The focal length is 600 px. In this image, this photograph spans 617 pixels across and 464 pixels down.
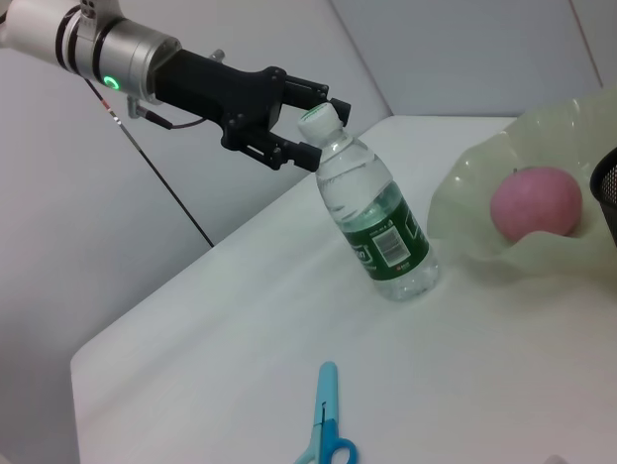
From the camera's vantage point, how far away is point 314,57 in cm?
89.4

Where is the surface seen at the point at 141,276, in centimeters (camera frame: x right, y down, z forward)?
(-24.4, 6.4, 88.1)

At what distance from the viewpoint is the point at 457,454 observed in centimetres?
35.8

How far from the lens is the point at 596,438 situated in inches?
12.57

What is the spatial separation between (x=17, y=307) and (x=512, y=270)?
2.123 feet

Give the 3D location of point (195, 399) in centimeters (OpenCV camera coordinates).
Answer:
(-10.5, 15.6, 56.5)

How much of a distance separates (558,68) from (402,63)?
0.26 meters

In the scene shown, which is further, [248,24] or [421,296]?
[248,24]

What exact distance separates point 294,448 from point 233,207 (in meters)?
0.54

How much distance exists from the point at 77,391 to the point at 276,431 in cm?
35.9

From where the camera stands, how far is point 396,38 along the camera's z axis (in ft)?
2.62

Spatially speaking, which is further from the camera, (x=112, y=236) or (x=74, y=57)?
(x=112, y=236)

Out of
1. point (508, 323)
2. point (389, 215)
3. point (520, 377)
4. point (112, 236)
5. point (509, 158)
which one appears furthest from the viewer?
point (112, 236)

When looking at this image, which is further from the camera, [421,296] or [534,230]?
[421,296]

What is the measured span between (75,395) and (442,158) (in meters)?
0.52

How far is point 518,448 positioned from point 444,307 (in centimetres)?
15.3

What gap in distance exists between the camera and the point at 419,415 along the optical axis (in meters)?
0.40

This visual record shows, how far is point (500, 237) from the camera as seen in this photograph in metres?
0.49

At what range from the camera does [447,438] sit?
0.37 metres

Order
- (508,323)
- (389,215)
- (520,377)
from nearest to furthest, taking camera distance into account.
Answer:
1. (520,377)
2. (508,323)
3. (389,215)

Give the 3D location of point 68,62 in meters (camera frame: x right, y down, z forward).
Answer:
(-0.185, -0.131, 0.471)

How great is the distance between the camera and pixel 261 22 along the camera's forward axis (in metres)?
0.86

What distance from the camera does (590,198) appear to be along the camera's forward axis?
1.598 ft
